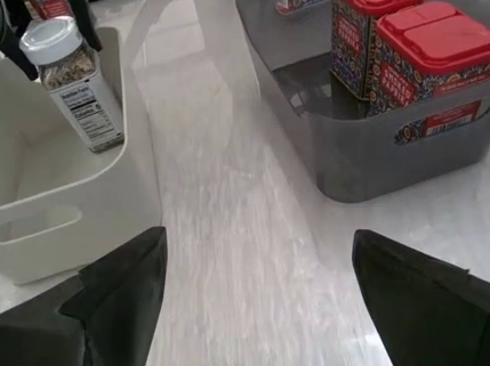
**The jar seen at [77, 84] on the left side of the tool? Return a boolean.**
True

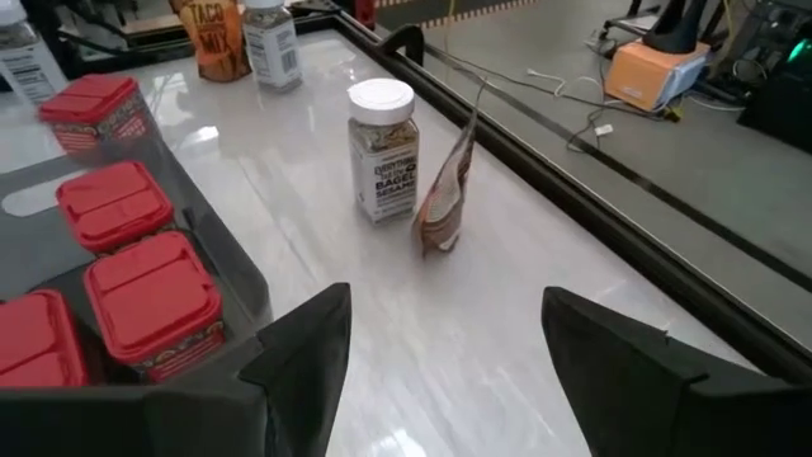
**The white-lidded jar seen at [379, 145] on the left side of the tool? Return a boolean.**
True

